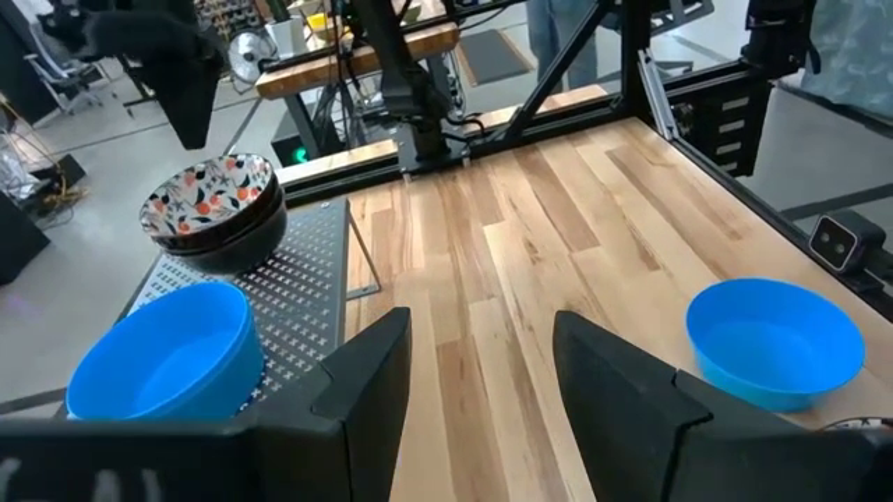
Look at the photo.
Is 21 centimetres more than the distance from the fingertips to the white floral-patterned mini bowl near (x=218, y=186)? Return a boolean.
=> False
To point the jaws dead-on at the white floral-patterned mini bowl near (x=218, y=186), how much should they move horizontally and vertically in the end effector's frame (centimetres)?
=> Left: 24.0 centimetres; down: 3.2 centimetres.
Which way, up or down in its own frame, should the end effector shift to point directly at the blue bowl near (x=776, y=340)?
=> Down.
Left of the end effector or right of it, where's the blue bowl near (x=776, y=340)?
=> Right.
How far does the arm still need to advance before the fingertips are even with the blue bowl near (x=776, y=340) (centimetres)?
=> 25.9 centimetres.
